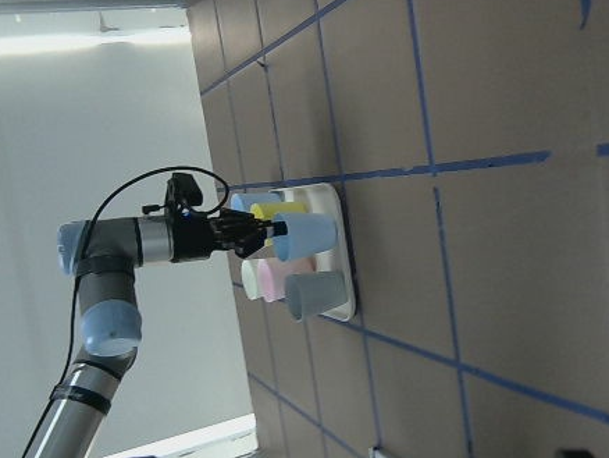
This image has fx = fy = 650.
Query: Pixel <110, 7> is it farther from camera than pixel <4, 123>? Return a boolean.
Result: false
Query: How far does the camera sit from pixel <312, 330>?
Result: Depth: 1188 millimeters.
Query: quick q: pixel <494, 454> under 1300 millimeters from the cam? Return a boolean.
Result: true
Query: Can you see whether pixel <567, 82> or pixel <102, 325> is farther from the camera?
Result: That would be pixel <102, 325>.
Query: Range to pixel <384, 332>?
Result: The camera is 932 millimeters from pixel <384, 332>.
